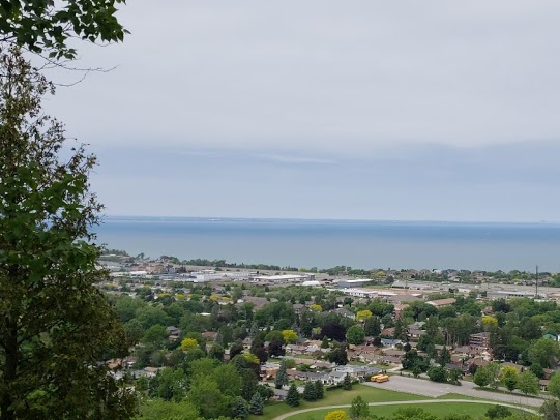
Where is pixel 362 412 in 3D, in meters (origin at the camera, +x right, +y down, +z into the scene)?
(3.88, 9.52, 25.05)

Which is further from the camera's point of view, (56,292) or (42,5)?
(56,292)

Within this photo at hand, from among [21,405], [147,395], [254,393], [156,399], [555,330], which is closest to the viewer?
[21,405]

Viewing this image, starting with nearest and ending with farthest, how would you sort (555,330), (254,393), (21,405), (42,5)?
(42,5)
(21,405)
(254,393)
(555,330)

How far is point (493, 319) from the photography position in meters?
49.6

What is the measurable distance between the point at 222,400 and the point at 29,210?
2595cm

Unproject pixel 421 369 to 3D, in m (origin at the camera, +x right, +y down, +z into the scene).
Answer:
(10.73, 12.16, 40.06)

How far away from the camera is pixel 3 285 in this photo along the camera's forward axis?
5805 mm

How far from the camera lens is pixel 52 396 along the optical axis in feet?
19.5

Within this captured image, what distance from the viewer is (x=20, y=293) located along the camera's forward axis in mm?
5869

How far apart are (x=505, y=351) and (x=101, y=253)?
40671mm

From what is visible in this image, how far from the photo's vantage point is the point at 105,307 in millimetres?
6306

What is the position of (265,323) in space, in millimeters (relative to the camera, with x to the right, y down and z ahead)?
(-1271, 11365, 55325)

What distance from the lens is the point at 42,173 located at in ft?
16.4

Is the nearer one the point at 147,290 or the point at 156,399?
the point at 156,399

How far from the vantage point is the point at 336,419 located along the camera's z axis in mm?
23324

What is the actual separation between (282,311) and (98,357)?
53.4 meters

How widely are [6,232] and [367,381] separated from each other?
36.4 m

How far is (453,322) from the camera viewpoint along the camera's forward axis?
50.3m

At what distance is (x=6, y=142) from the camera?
6.72 m

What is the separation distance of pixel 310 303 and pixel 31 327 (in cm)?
6162

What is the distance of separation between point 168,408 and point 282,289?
54.9m

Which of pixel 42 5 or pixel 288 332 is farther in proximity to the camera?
pixel 288 332
